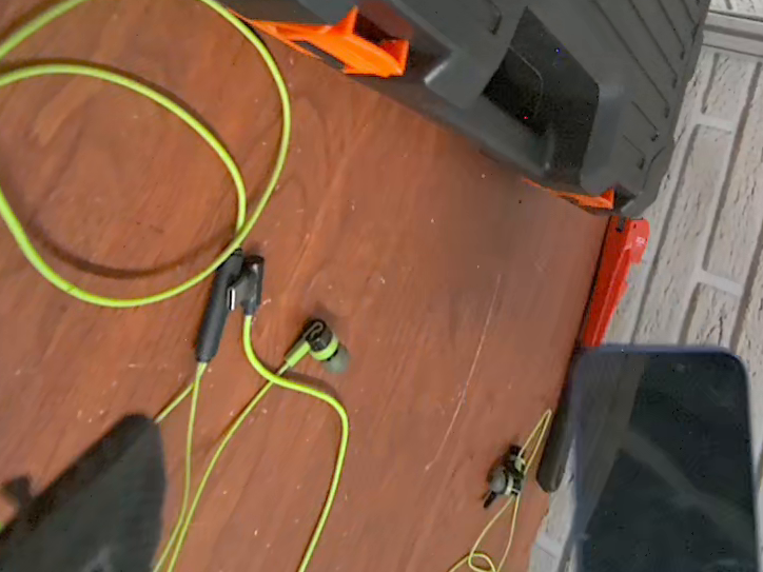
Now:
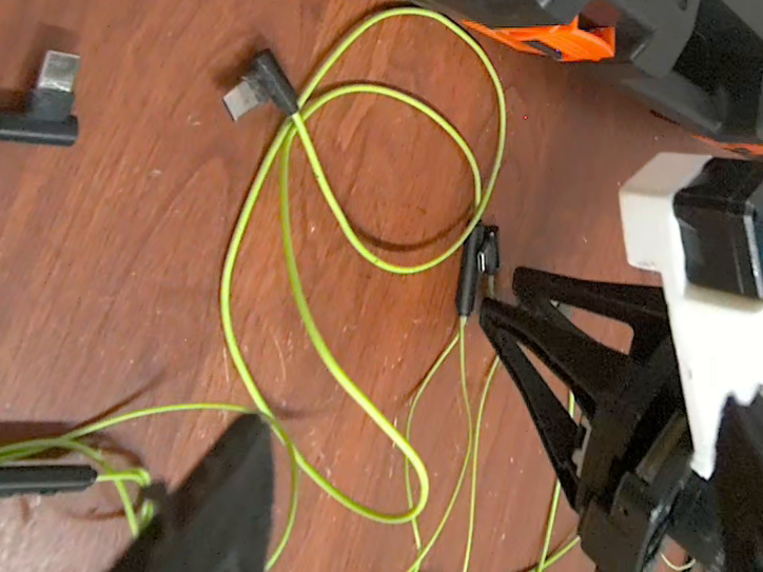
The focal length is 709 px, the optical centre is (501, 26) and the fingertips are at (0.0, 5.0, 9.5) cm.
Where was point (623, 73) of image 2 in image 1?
[421, 96]
